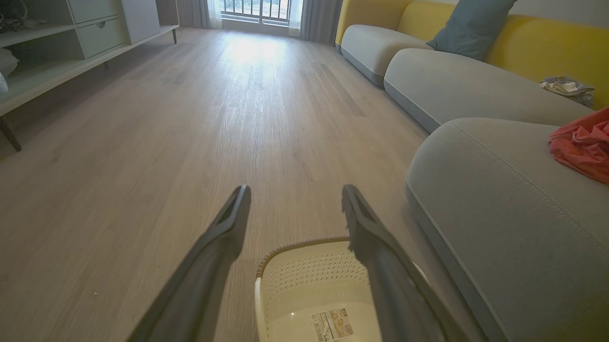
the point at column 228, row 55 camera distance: 2.125 m
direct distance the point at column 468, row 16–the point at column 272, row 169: 1.743 m
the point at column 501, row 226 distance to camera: 0.432 m
